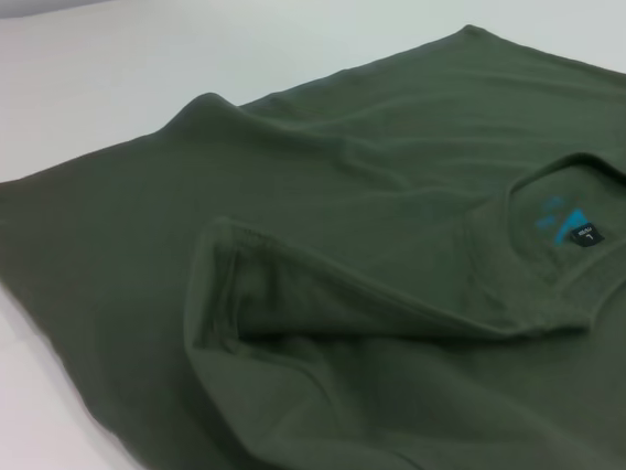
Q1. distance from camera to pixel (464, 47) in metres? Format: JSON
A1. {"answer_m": 0.656}

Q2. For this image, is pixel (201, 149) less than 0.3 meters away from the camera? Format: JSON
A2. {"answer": false}

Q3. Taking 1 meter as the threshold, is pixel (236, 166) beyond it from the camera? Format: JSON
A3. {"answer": false}

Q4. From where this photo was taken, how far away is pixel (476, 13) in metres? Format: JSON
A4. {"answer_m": 0.749}

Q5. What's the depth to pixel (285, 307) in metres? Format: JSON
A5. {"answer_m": 0.313}

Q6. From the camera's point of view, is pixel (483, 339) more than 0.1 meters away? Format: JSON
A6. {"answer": true}

